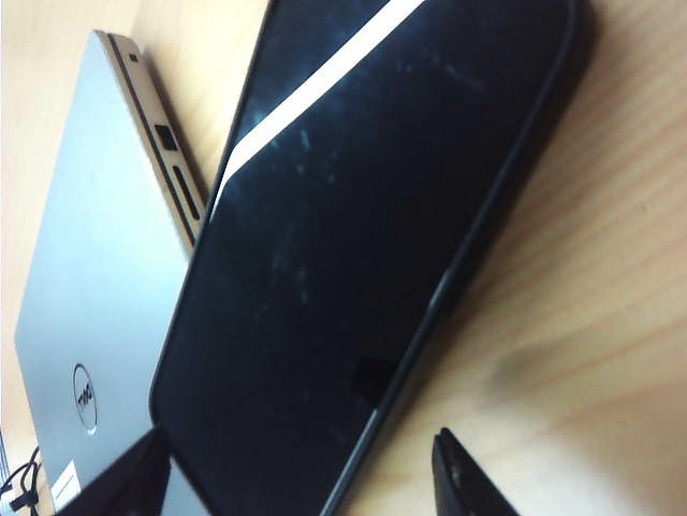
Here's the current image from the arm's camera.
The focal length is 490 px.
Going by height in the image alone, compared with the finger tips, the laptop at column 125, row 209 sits higher.
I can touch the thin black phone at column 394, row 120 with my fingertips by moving 2 cm to the right, 5 cm up and 4 cm forward.
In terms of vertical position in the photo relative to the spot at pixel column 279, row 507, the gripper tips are further up.
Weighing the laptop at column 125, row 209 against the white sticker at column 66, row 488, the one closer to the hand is the laptop.
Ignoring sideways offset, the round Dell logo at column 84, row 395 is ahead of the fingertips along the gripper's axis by 13 cm.
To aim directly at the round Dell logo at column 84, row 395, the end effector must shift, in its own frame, down.
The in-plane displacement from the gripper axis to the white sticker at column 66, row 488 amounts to 19 cm to the left and 23 cm down.
